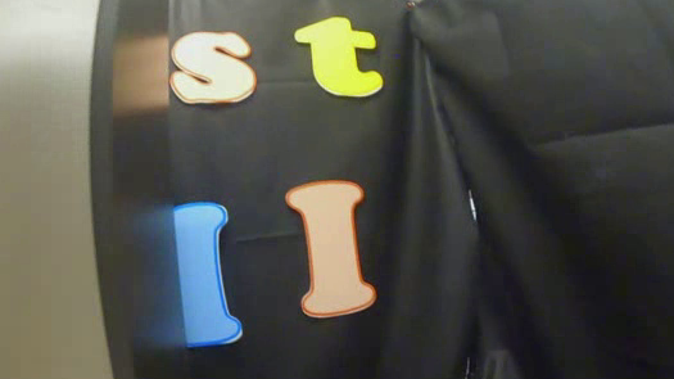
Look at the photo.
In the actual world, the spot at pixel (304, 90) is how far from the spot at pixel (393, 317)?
59.1 centimeters

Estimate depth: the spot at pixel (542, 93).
64.7 centimeters

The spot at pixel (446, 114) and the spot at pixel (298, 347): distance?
68.5 centimeters

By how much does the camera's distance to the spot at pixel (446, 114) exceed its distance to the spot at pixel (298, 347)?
23.5 centimeters

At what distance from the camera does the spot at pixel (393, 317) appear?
83.9 centimeters

